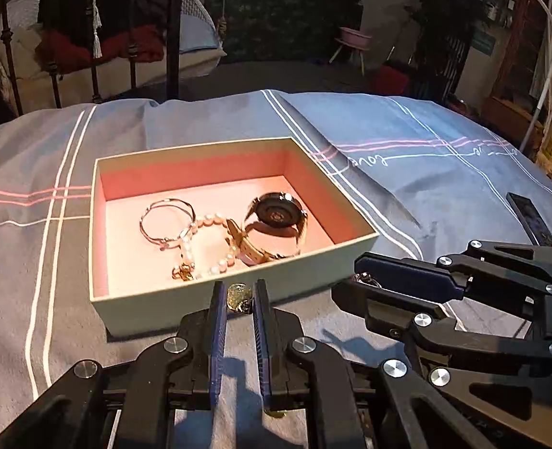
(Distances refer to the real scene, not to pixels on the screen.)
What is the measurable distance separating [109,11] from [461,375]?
162.3 centimetres

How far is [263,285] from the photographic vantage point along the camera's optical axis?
119 millimetres

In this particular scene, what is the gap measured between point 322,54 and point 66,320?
3094 mm

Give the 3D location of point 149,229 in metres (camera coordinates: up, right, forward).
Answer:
(-0.005, -0.108, 0.239)

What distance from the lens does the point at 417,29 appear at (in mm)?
2160

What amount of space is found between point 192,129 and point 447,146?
0.46 metres

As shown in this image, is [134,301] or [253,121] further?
[253,121]

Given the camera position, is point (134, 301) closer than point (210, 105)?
Yes

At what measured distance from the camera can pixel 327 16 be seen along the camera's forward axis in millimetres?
2362

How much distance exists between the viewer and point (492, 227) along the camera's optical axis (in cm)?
32.2

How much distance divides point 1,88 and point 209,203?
48.43 inches

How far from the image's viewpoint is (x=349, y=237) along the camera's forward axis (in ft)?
0.80

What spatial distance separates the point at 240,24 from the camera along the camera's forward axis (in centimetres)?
197.1

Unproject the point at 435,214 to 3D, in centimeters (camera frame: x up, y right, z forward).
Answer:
(0.9, 18.7, 31.0)

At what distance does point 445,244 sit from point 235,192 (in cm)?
23.1

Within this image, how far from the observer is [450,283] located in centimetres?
12.2

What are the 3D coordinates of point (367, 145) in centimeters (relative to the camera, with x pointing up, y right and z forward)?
(11.2, 13.4, 40.3)

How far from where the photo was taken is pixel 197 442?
127 mm

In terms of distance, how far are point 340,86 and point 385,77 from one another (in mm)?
424

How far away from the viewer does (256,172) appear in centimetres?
31.0

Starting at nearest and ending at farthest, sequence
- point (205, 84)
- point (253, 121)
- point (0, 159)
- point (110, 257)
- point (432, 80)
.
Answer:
point (110, 257)
point (0, 159)
point (253, 121)
point (205, 84)
point (432, 80)

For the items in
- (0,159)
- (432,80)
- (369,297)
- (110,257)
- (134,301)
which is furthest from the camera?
(432,80)

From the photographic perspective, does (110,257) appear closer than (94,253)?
No
